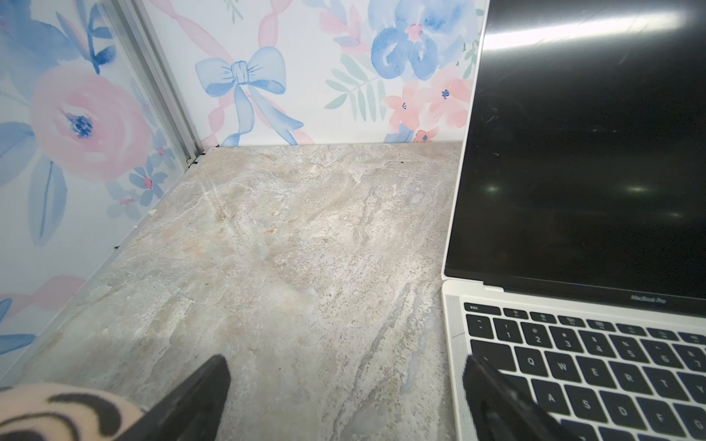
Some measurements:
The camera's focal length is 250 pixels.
I need the actual distance from the spot at pixel (519, 422) to the spot at pixel (414, 322), not the on-screen one. Give it in cm. Number only. 12.7
The spot at pixel (589, 235) to the spot at pixel (522, 418), how far, in cm? Number only. 17.5
Give me the depth of the spot at pixel (258, 47). Give it in cm. Number only. 35.3
Which is at a greater distance from the camera, the spot at pixel (589, 235) or the spot at pixel (519, 422)? spot at pixel (589, 235)
Estimate how far from the lens the spot at pixel (274, 265) is. Give it in cm. Number only. 24.1
Tell me how far into the scene the spot at pixel (414, 322) sits, measured from the camera. Give it in cm. Number only. 19.3
From the camera, how far is the spot at pixel (522, 418), in cm? Number only. 6.6
Depth to the spot at pixel (252, 412), please. Give it in cm. Number only. 15.7
